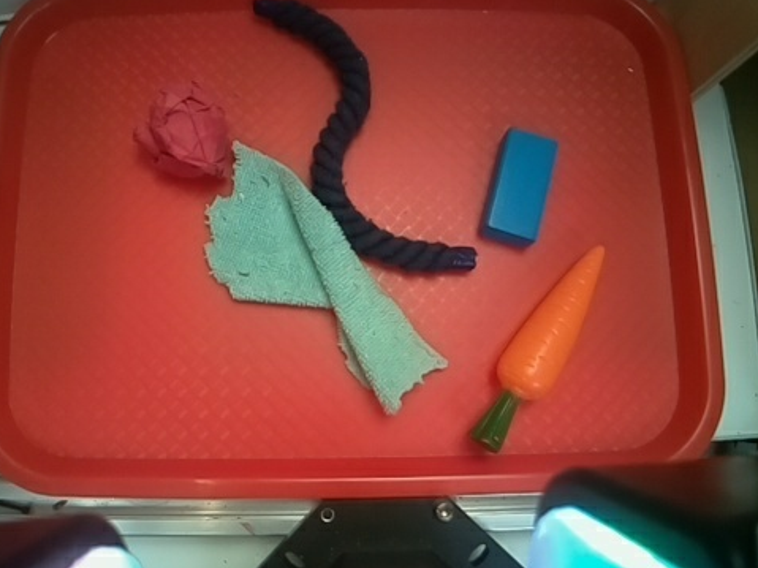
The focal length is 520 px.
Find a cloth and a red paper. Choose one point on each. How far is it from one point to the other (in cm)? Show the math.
Cloth: pixel (315, 276), depth ≈ 27.8 cm
Red paper: pixel (185, 128), depth ≈ 26.1 cm
Offset in the image plane ≈ 9.8 cm
Depth offset = 27.8 − 26.1 = 1.7 cm
Straight-line distance = √(offset in the image plane² + depth offset²) = √(9.8² + 1.7²) = 9.9 cm
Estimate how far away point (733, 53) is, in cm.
25.2
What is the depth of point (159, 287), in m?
0.28
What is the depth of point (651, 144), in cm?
29.6
